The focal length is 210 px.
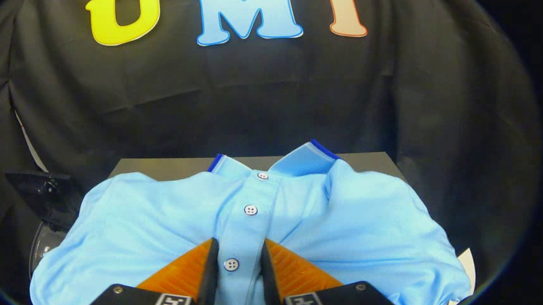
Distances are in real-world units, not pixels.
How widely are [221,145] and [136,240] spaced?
0.72m

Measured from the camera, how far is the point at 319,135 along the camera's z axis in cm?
84.1

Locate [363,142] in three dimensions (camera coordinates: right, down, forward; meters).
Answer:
(0.415, -0.055, 0.867)

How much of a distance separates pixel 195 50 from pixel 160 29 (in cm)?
16.4

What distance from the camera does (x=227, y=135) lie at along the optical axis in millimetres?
802

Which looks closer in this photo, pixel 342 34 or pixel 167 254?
pixel 167 254

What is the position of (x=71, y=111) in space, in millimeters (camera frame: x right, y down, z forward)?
(-775, -203, 515)

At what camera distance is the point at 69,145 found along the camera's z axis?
0.57 meters

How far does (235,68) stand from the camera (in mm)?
651

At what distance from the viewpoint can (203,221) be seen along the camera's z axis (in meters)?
0.14

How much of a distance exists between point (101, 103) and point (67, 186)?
1.816 feet

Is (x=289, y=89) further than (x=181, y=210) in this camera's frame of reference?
Yes

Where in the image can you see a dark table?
(371, 159)

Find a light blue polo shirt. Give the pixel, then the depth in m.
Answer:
[352, 226], 0.136 m

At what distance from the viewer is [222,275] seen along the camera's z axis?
10.7 cm

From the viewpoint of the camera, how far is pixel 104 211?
14.0cm

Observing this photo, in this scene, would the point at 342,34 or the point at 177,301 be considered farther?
the point at 342,34

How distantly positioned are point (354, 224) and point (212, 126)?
0.71 meters

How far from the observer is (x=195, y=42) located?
1.890 feet
